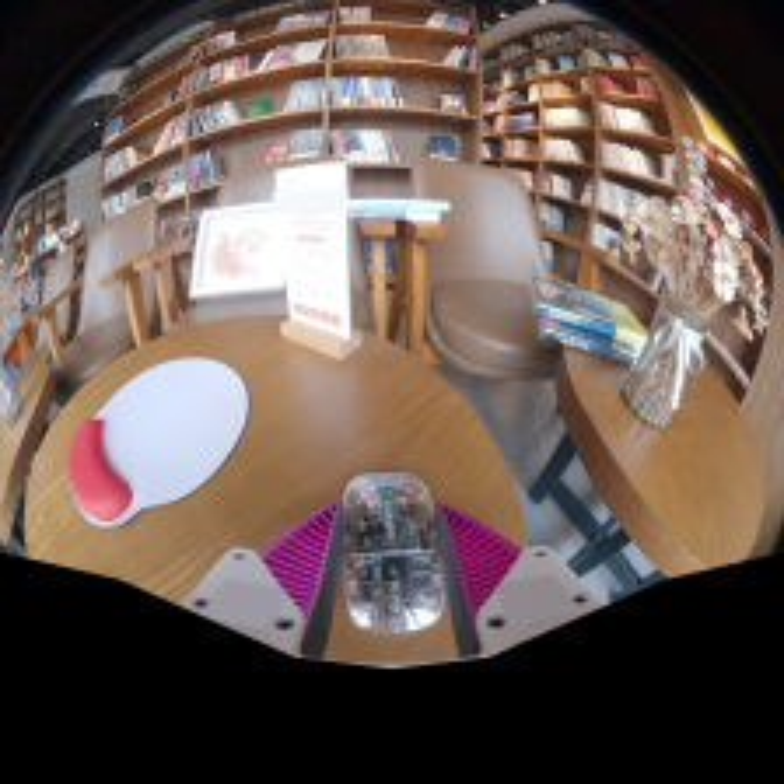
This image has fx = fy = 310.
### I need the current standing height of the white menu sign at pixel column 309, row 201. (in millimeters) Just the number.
208

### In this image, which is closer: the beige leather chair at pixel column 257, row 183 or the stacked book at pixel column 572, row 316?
stacked book

